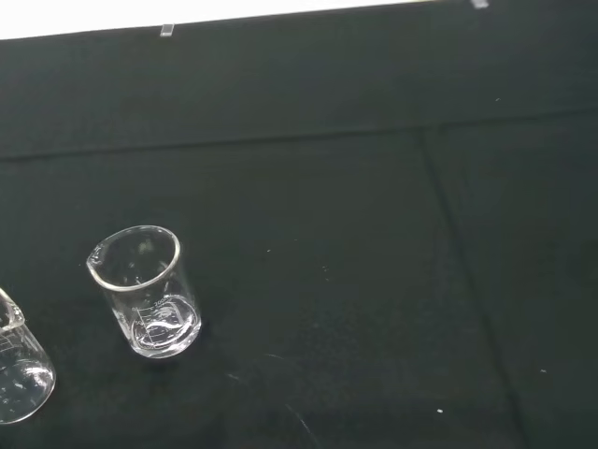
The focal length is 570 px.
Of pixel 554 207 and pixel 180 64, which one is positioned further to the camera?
pixel 180 64

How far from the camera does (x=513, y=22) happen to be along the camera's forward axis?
34.12 inches

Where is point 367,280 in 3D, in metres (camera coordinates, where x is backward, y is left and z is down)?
(-0.529, -0.061, 0.051)

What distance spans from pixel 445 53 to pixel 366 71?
119 mm

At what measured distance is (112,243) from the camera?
45.6 cm

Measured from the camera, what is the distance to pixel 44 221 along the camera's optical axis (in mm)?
615

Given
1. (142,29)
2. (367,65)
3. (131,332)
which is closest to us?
(131,332)

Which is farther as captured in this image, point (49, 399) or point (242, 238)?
point (242, 238)

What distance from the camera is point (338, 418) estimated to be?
434mm

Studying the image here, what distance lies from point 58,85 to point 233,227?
0.411 meters

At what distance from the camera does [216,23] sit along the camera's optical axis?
0.929 meters

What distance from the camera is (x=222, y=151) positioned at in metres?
0.684

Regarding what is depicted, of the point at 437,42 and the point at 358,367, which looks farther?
the point at 437,42

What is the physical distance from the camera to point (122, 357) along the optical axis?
487mm

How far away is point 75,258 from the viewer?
573 mm

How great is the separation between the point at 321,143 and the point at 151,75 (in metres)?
0.301

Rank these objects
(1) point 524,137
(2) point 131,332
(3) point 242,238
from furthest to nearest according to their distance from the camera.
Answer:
(1) point 524,137
(3) point 242,238
(2) point 131,332

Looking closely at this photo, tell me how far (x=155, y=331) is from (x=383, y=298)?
199 millimetres

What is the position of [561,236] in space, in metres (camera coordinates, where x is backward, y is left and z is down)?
(-0.552, -0.249, 0.011)

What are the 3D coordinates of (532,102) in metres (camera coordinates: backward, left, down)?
(-0.715, -0.286, -0.153)

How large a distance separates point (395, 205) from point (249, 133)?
21.8 cm

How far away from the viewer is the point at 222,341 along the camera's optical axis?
1.609 feet

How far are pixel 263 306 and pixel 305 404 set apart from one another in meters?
0.103
